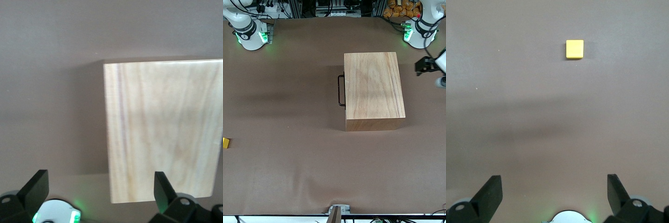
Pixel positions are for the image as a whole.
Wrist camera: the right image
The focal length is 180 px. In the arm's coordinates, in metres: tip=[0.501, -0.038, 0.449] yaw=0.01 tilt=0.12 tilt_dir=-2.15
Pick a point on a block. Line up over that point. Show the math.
Block: pixel (574, 49)
Going straight down, the gripper lands at: (571, 100)
Gap right in the picture ≈ 0.015 m
Gap up in the picture ≈ 0.161 m
Picture right, in the arm's axes = (cos(yaw), sin(yaw)) = (cos(0.01), sin(0.01)) = (1.000, 0.010)
Picture up, in the arm's axes = (-sin(yaw), cos(yaw)) = (-0.010, 1.000)
Move = gap right × picture right + gap up × picture up = 0.015 × (1.000, 0.010) + 0.161 × (-0.010, 1.000) = (0.013, 0.161) m
Goal = tip + move = (0.501, -0.038) + (0.013, 0.161) = (0.514, 0.123) m
Length of the move = √(0.013² + 0.161²) = 0.162 m
Already lined up (within 0.02 m)? 0.162 ≥ 0.02, so no
